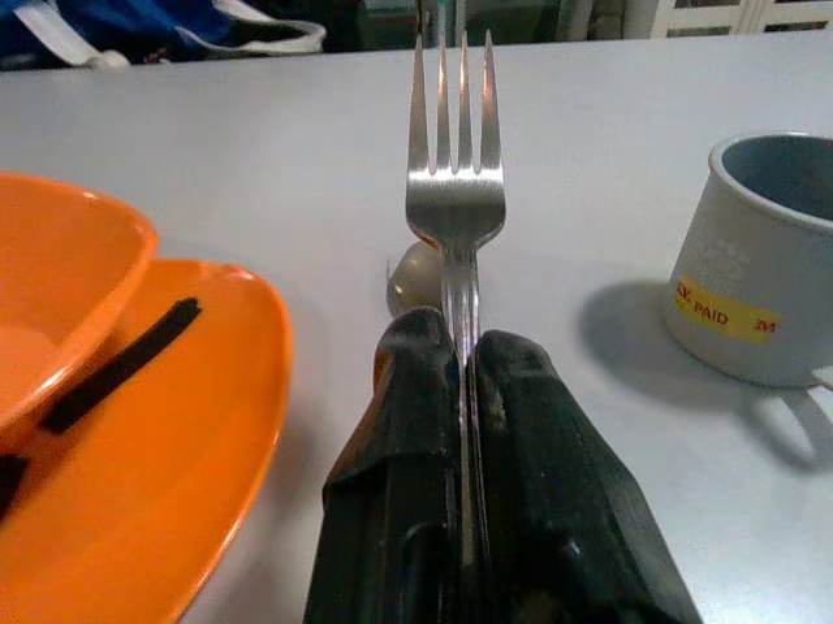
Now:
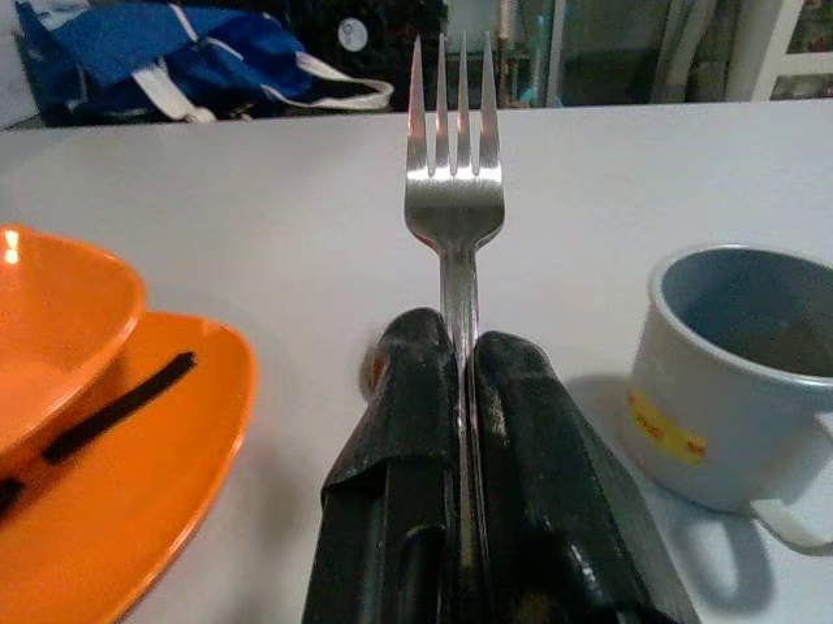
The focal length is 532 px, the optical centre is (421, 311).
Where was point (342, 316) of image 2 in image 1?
[350, 251]
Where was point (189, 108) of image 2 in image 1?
[92, 52]
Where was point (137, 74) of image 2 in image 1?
[21, 13]
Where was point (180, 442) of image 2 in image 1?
[210, 393]
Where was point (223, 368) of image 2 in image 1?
[238, 311]
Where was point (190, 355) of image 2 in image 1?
[194, 302]
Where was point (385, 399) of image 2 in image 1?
on the gripper
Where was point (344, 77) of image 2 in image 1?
[268, 19]
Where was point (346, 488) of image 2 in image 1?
on the gripper
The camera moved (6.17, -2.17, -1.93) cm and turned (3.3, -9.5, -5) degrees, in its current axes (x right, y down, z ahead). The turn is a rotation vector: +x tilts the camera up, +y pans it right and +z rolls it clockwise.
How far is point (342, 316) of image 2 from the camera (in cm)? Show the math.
In image 1: (350, 251)
Lens distortion: small
Without the rotation = (350, 251) rotated by (-3.3, 9.5, 5) degrees = (443, 280)
Parallax in x = 443 - 342 = 101 px
Pixels from centre = 443 - 421 = 22 px
Depth = (focal length * move right - pixels from centre * move ahead) / parallax = (532 * 6.17 - 22 * (-1.93)) / 101 = (3282.44 - (-42.46)) / 101 = 3324.9 / 101 = 32.9 cm
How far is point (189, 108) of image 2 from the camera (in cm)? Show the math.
In image 1: (92, 52)
Lens distortion: small
Without the rotation = (92, 52) rotated by (-3.3, 9.5, 5) degrees = (229, 86)
Parallax in x = 229 - 189 = 40 px
Pixels from centre = 229 - 421 = -192 px
Depth = (focal length * move right - pixels from centre * move ahead) / parallax = (532 * 6.17 - (-192) * (-1.93)) / 40 = (3282.44 - 370.56) / 40 = 2911.88 / 40 = 72.8 cm
